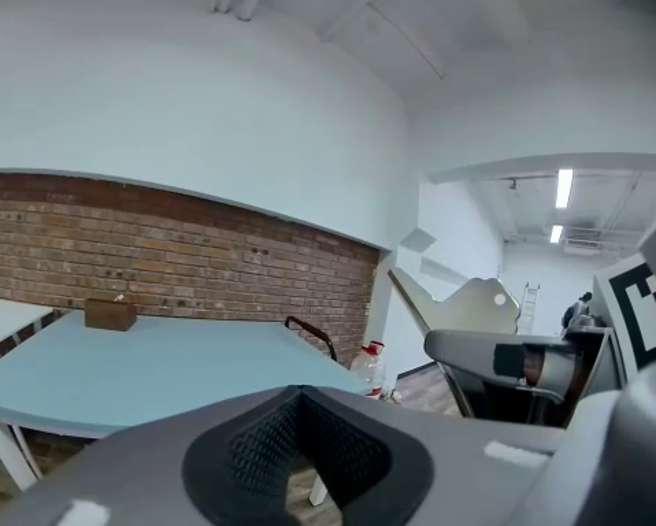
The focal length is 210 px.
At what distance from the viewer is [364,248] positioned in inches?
69.31

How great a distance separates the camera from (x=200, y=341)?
72.0cm

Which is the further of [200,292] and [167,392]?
[200,292]

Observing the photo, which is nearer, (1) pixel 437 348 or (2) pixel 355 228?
(1) pixel 437 348

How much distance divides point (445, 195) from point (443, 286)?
1.213m

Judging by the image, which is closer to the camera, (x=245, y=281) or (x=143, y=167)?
(x=143, y=167)

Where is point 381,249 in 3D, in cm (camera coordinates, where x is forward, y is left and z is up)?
(180.3, -46.6, 11.6)

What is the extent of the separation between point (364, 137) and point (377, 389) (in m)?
1.864

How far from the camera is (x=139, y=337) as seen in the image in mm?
575

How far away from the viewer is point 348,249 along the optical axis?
164.5cm

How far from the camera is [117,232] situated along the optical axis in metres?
0.712

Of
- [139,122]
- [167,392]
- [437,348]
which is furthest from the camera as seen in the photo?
[139,122]

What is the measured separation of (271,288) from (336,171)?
89.1 centimetres

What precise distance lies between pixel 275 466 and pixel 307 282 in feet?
4.459

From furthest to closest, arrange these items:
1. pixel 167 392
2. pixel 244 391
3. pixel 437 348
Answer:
pixel 244 391 → pixel 167 392 → pixel 437 348

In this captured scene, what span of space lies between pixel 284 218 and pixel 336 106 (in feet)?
3.129

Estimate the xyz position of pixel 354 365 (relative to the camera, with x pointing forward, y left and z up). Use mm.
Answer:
(1340, -196, -707)

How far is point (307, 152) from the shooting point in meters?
1.222

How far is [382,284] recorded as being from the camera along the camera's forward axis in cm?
179.5

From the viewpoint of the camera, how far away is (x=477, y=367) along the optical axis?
0.322 feet

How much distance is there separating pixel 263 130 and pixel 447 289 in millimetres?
2968

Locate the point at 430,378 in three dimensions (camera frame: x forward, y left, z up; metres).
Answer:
(2.400, -1.411, -1.495)

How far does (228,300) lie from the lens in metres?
1.085
